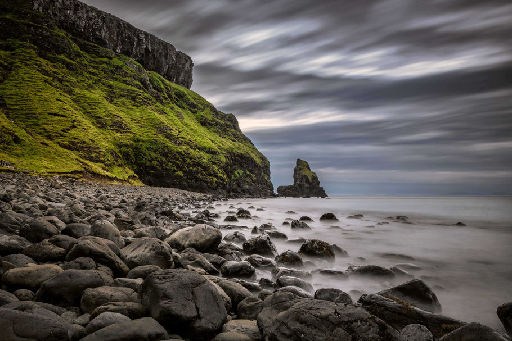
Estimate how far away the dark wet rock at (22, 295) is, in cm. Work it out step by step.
Edge pixels: (13, 293), (35, 294)
Physical size: about 29.2 cm
Size in the image = sqrt((35 - 13)^2 + (294 - 293)^2) = 22 px
Focal length: about 250 px
Depth = focal length * physical size / size in the image = 250 * 29.2 / 22 = 331.8 cm
